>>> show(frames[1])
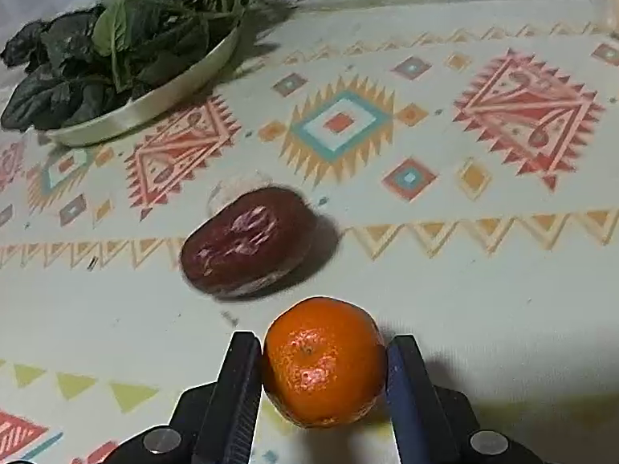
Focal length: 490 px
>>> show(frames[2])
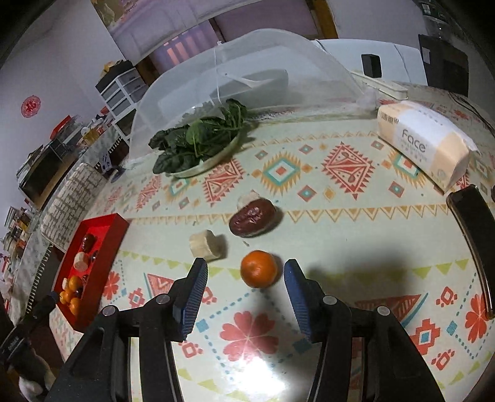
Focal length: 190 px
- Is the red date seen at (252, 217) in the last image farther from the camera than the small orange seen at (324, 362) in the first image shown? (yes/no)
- yes
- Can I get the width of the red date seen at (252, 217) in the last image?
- 3.2 cm
